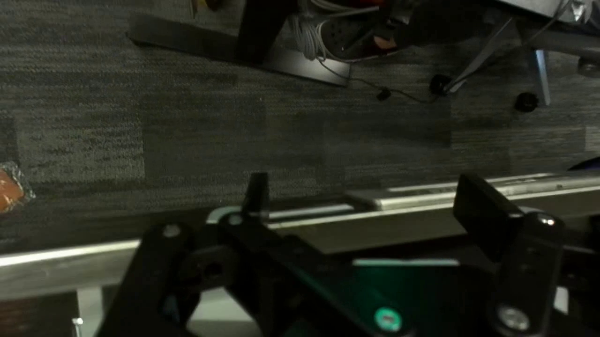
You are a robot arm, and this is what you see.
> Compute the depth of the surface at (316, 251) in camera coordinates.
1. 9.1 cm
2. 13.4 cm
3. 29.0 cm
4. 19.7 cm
1.
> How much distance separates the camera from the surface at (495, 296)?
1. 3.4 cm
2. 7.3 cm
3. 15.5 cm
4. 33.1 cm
2.
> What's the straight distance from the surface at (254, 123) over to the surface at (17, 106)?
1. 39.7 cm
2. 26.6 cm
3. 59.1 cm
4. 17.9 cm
3.
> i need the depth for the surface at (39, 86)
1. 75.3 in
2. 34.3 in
2.
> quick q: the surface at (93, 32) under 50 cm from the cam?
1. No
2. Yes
1.
